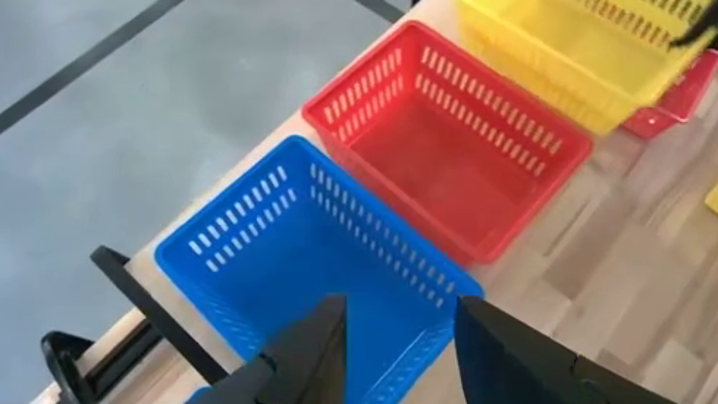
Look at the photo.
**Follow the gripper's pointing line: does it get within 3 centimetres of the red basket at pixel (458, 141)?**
no

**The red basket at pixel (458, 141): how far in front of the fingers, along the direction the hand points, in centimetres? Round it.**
27 centimetres

